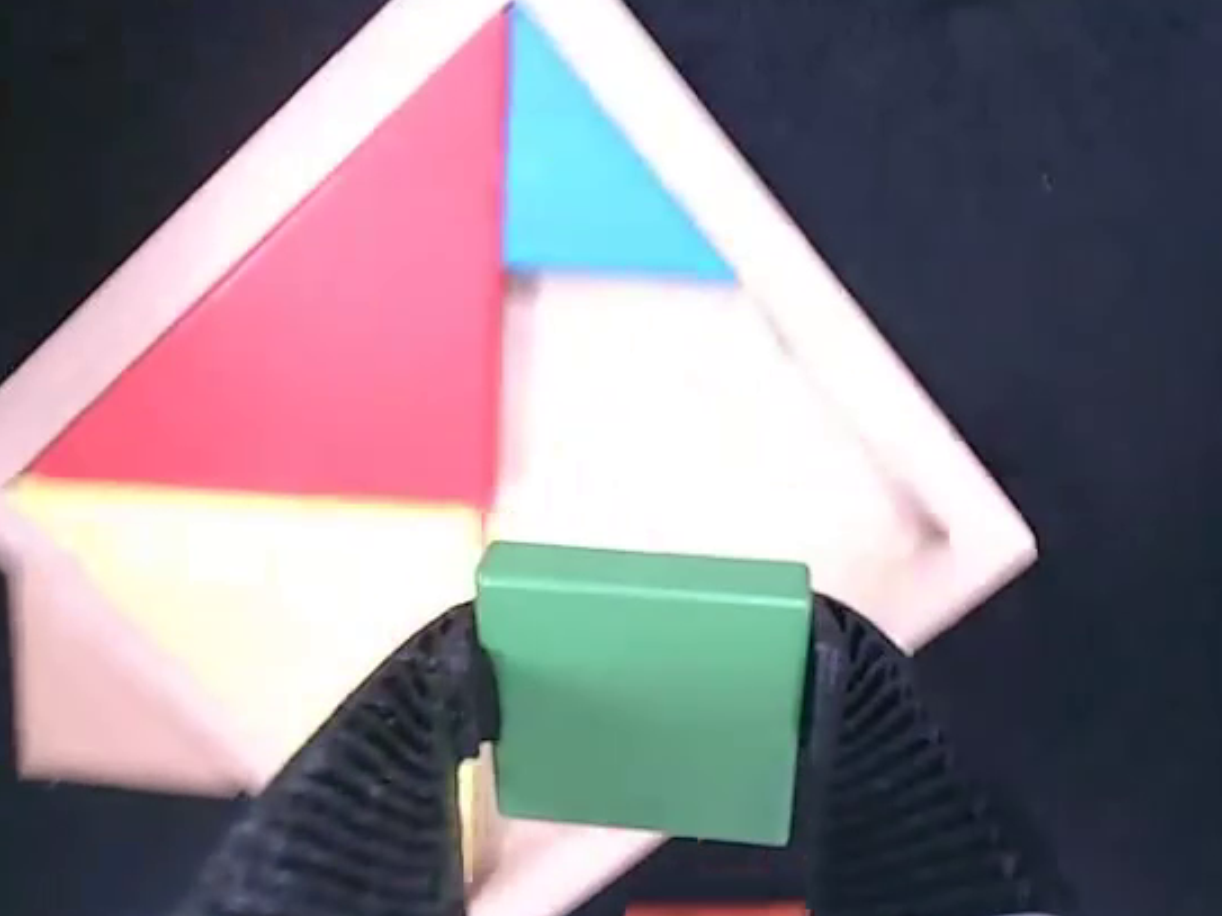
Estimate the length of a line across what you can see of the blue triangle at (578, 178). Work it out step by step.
Actual size ~ 2.3 cm
Edge pixels: (504, 237), (628, 140)
Apparent size = sqrt((628 - 504)**2 + (237 - 140)**2) = 157 px
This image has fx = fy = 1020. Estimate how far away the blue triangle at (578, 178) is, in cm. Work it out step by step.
Distance = focal length * actual size / apparent size = 1020 * 2.3 / 157 = 14.9 cm
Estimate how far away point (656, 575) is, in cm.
12.1
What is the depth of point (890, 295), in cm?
16.1
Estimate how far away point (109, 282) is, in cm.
15.0
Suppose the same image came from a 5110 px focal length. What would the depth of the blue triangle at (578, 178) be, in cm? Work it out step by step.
Distance = focal length * actual size / apparent size = 5110 * 2.3 / 157 = 74.9 cm
